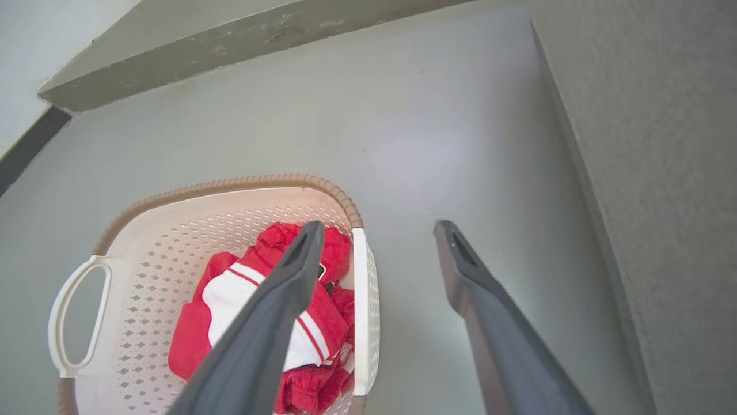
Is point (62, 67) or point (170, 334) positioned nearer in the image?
point (170, 334)

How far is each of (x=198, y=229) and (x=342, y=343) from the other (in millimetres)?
203

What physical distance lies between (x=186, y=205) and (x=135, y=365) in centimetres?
17.5

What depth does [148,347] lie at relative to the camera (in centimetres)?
29.7

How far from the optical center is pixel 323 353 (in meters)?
0.264

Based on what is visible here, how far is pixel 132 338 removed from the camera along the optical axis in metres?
0.284

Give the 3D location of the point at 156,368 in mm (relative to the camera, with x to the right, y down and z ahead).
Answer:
(-232, 176, 299)

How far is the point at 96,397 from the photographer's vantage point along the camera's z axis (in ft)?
0.793

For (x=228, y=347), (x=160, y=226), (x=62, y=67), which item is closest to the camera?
(x=228, y=347)

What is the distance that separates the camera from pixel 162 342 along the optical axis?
31.1 centimetres

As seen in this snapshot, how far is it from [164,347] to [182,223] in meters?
0.145

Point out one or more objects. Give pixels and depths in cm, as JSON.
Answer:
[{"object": "basket", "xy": [167, 230], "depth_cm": 30.7}]

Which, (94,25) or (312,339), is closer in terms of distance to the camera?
(312,339)

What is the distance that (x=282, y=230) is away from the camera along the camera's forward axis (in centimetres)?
30.9

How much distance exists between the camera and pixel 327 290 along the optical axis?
306 millimetres

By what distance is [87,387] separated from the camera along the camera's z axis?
23.8cm

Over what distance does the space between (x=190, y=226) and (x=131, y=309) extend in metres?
0.102

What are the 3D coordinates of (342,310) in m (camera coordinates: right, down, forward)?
(-0.027, 0.110, 0.298)
